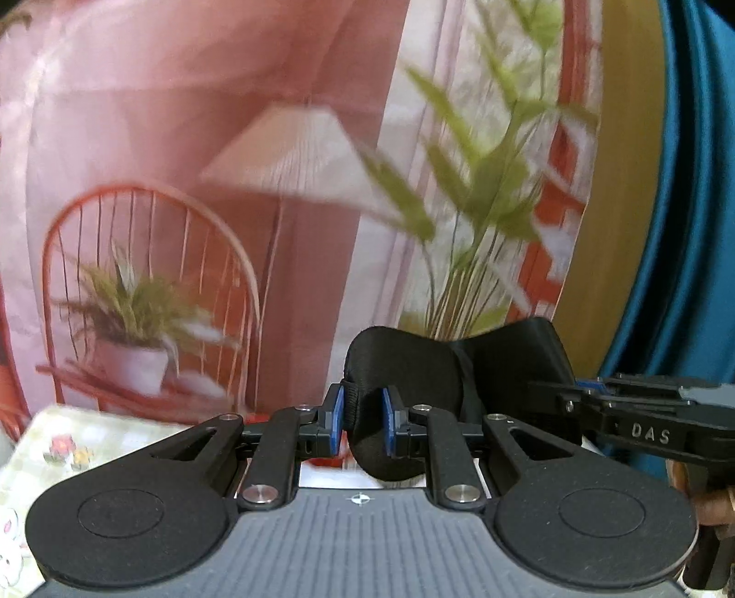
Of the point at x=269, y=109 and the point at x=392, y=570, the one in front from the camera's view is the point at x=392, y=570.
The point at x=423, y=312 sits 51.7 cm from the camera.
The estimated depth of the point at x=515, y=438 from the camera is 8.6 cm.
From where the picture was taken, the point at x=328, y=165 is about 41.8 cm away.
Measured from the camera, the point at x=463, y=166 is 44.4 cm away.
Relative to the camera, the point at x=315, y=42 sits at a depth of 35.0 cm.
